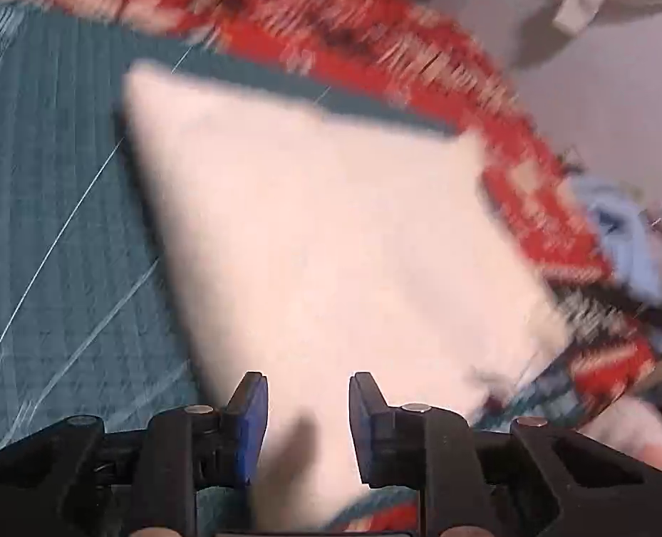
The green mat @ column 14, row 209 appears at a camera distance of 18.9 cm.
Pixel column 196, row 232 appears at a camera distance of 22.1 cm.
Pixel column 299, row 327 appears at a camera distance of 23.4 cm.
